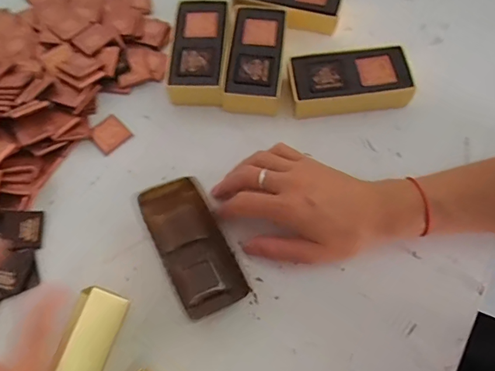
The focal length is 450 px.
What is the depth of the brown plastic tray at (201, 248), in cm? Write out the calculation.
Edge pixels: (161, 184), (222, 308)
Actual size ≈ 11.5 cm
Size in the image = sqrt((222 - 161)^2 + (308 - 184)^2) = 138 px
Distance from the camera = focal length * actual size / size in the image = 450 * 11.5 / 138 = 37.5 cm
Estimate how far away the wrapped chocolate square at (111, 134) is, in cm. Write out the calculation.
Edge pixels: (96, 146), (124, 124)
Actual size ≈ 3.5 cm
Size in the image = sqrt((124 - 96)^2 + (146 - 124)^2) = 36 px
Distance from the camera = focal length * actual size / size in the image = 450 * 3.5 / 36 = 43.8 cm
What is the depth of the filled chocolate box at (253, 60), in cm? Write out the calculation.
Edge pixels: (260, 7), (249, 113)
Actual size ≈ 10.7 cm
Size in the image = sqrt((260 - 249)^2 + (113 - 7)^2) = 107 px
Distance from the camera = focal length * actual size / size in the image = 450 * 10.7 / 107 = 45.0 cm
